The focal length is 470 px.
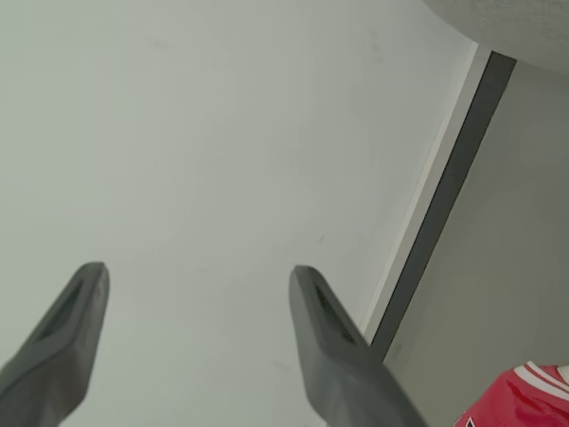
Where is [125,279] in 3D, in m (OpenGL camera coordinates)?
(-0.260, -0.106, -0.714)

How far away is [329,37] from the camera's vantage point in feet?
2.090

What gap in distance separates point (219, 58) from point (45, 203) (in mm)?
320

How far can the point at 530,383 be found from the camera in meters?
0.397

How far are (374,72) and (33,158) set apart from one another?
485 mm

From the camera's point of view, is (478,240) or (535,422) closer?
(535,422)

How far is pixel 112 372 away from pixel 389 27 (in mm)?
713

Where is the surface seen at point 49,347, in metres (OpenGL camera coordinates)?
(-0.042, -0.024, -0.076)

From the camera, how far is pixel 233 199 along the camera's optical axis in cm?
70.3

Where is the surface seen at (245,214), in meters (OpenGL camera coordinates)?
(-0.063, -0.001, -0.718)

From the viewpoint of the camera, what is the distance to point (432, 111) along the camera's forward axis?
723mm

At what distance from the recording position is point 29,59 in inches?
21.54

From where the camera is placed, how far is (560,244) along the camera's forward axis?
619mm

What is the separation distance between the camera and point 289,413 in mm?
944

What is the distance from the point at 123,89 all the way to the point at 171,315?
0.383 meters

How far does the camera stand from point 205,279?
0.753m

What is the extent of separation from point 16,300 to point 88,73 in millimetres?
386

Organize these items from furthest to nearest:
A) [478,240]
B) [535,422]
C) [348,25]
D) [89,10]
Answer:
[478,240] > [348,25] > [89,10] > [535,422]

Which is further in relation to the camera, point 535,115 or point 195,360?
point 195,360

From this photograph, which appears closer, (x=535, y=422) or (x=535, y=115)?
(x=535, y=422)

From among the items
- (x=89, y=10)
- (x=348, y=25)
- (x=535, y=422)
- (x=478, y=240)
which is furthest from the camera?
(x=478, y=240)

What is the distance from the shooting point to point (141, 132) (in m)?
0.622

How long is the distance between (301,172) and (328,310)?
24.45 inches
